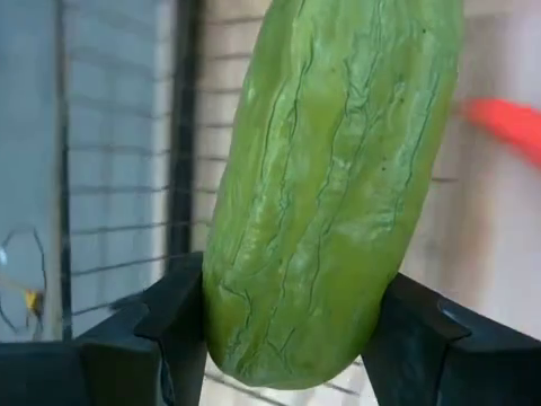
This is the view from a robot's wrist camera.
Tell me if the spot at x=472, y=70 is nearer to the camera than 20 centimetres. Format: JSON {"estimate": false}
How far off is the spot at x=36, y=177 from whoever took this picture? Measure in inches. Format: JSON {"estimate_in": 70.4}
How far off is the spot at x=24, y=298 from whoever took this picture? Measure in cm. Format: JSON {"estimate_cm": 189.9}
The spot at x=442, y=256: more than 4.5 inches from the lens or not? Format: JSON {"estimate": true}
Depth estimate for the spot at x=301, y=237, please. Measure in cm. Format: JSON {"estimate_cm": 7.7}
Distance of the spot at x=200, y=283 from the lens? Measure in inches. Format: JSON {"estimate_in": 3.3}
